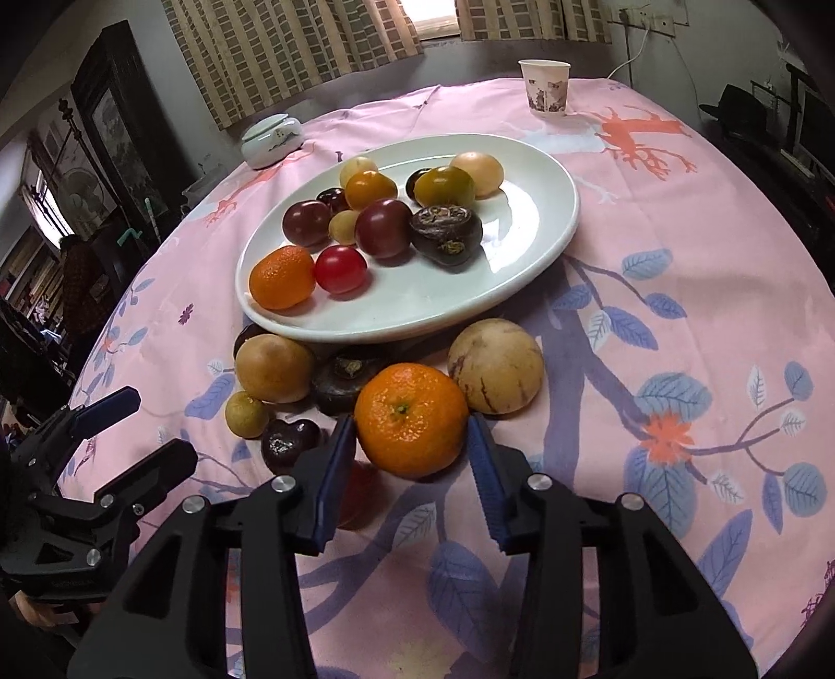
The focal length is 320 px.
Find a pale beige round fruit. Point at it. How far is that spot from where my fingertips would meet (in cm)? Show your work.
Where the fingertips would meet: pixel (415, 430), depth: about 12.9 cm
Pale beige round fruit: pixel (496, 367), depth: about 12.0 cm
Forward = object depth - fingertip depth = 12.0 - 12.9 = -0.9 cm
Right of the fingertips: about 3.1 cm
Down from the fingertips: about -2.7 cm
Total distance = sqrt(forward^2 + right^2 + down^2) = sqrt((-0.9)^2 + 3.1^2 + (-2.7)^2) = 4.2 cm
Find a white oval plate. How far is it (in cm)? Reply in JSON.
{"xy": [527, 251], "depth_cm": 17.9}
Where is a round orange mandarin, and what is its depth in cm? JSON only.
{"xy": [411, 421], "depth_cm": 11.1}
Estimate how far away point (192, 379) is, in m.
0.212
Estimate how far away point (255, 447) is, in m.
0.157
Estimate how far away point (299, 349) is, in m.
0.155
